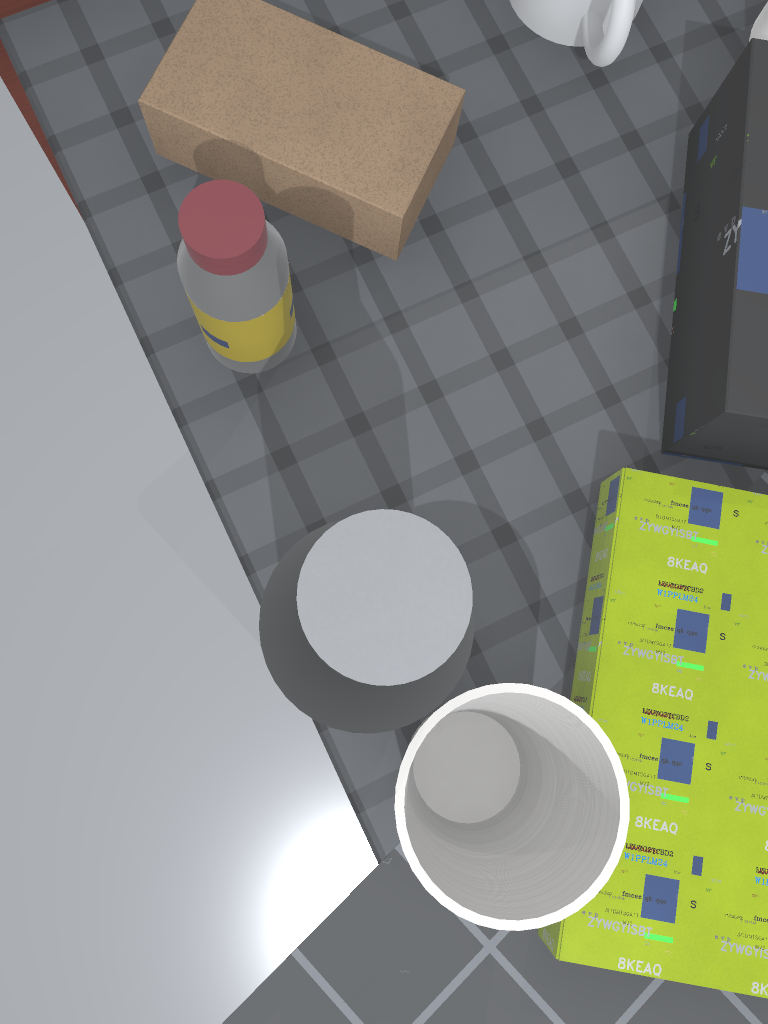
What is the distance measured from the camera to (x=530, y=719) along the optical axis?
0.317m

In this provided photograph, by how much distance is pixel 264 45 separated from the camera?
1.228ft

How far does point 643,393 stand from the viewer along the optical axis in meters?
0.398

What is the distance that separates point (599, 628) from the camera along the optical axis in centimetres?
34.8

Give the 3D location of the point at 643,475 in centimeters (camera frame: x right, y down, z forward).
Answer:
(11.0, -1.5, 35.8)

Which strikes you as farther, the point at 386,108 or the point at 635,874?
the point at 386,108

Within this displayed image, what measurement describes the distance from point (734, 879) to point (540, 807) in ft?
0.268

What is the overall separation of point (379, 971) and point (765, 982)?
0.150 m

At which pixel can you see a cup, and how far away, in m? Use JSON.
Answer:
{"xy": [512, 806], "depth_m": 0.352}

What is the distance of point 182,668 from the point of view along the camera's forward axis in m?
1.195

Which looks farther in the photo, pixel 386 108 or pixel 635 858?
pixel 386 108

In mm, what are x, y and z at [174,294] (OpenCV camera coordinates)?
(-98, -101, 395)

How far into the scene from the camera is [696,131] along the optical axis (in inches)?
16.18

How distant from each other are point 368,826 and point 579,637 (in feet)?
0.402

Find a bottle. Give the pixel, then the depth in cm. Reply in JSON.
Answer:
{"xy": [236, 276], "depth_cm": 30.8}

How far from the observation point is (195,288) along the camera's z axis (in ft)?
1.041

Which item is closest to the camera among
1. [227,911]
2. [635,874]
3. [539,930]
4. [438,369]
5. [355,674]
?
[355,674]

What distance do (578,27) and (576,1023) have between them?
45.4cm

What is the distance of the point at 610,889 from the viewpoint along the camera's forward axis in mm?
327
